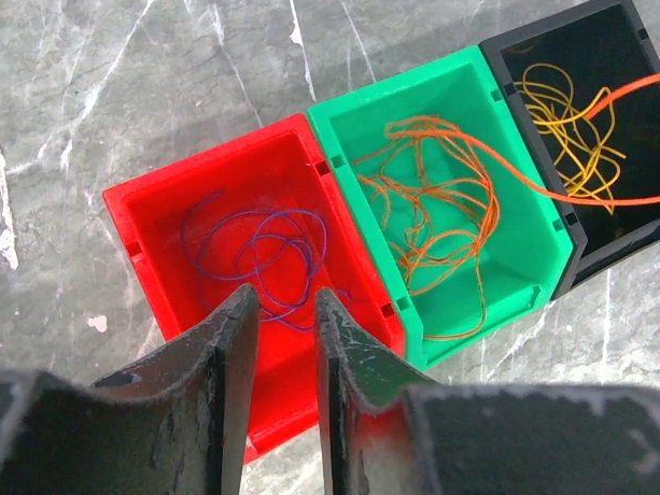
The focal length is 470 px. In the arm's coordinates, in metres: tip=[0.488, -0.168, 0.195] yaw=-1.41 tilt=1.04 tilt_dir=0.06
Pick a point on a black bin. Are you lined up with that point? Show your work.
Black bin: at (651, 231)
Going straight down, the gripper lands at: (254, 301)
Offset right in the picture ≈ 0.292 m
Offset up in the picture ≈ 0.054 m
Picture right, in the arm's axes = (cos(yaw), sin(yaw)) = (cos(-1.41), sin(-1.41)) = (0.160, -0.987)
Picture up, in the arm's axes = (-sin(yaw), cos(yaw)) = (0.987, 0.160)
Move = offset right × picture right + offset up × picture up = 0.292 × (0.160, -0.987) + 0.054 × (0.987, 0.160) = (0.100, -0.280) m
Target = tip + move = (0.488, -0.168) + (0.100, -0.280) = (0.588, -0.448) m
Length of the move = √(0.100² + (-0.280)²) = 0.297 m
Lined up (within 0.02 m)? 0.297 ≥ 0.02, so no
